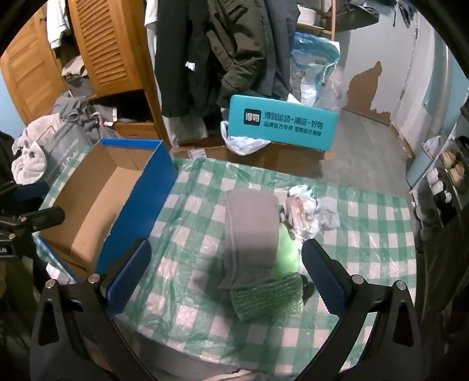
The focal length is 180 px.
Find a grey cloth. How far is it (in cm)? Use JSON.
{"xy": [253, 214], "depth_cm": 31.9}
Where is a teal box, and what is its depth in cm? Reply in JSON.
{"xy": [256, 118], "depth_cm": 51.7}
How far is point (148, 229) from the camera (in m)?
0.329
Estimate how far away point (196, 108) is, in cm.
61.2
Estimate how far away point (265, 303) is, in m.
0.221
